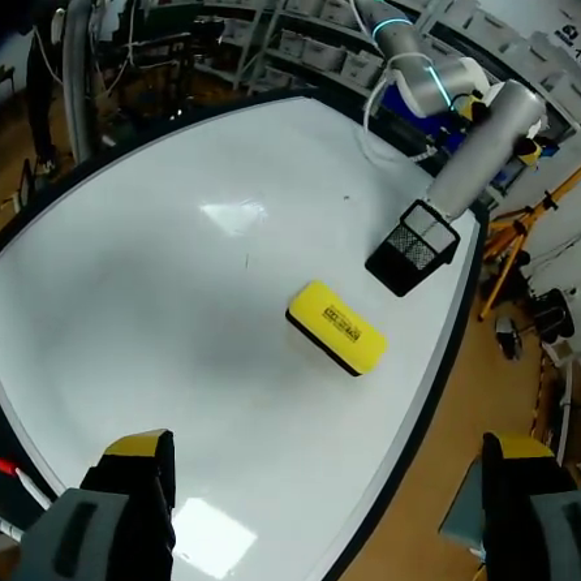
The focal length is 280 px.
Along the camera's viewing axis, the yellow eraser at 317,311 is 290 mm out.
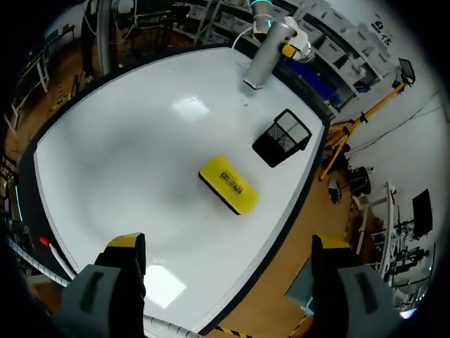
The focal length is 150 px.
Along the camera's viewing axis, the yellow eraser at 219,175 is 252 mm out.
